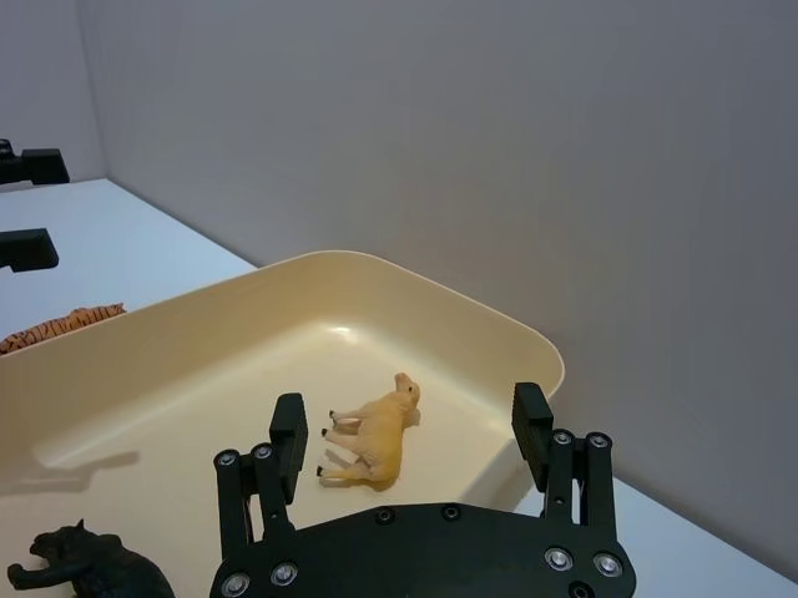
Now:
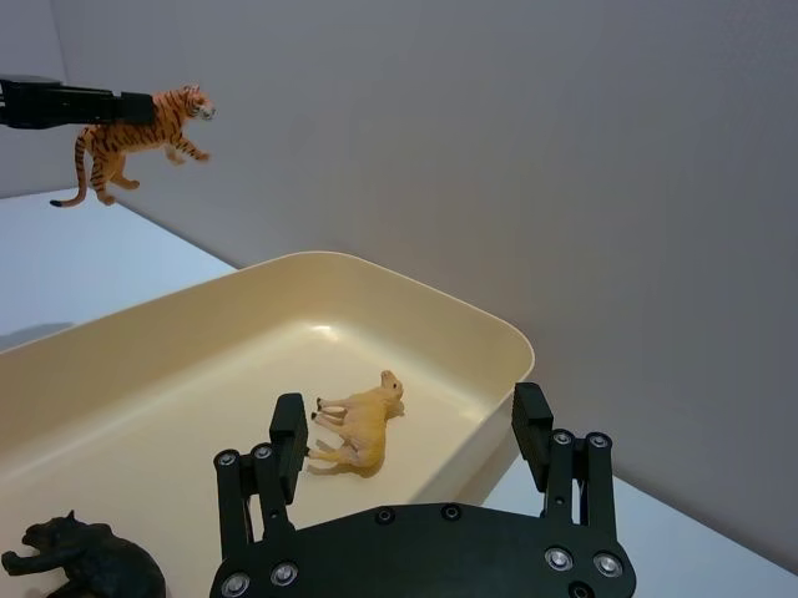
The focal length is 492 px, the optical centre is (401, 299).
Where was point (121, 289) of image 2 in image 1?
[140, 287]
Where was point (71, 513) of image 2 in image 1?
[81, 523]
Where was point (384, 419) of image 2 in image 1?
[400, 428]
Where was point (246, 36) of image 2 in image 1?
[266, 29]
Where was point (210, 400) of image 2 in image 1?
[224, 404]
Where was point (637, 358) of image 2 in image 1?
[674, 372]
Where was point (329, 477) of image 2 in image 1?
[342, 490]
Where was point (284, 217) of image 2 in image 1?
[304, 215]
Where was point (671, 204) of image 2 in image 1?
[717, 210]
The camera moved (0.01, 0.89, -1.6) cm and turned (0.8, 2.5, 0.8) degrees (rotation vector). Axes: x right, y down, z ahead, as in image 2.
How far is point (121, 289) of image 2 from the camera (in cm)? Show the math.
Match in image 1: (140, 287)
Lens distortion: small
With the camera's turn undone = (140, 287) rotated by (-0.8, -2.5, -0.8) degrees = (112, 298)
Shift in x = 112 - 121 = -9 px, too small to triangulate
Depth by eye ~ 51.7 cm
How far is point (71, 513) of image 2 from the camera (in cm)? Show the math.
Match in image 1: (81, 523)
Lens distortion: small
With the camera's turn undone = (81, 523) rotated by (-0.8, -2.5, -0.8) degrees = (51, 543)
Shift in y = 543 - 513 = 30 px
Pixels from centre = 543 - 299 = 244 px
Depth = (focal length * move down - pixels from centre * move ahead) / shift = (492 * 0.89 - 244 * (-1.6)) / 30 = (437.88 - (-390.4)) / 30 = 828.28 / 30 = 27.6 cm
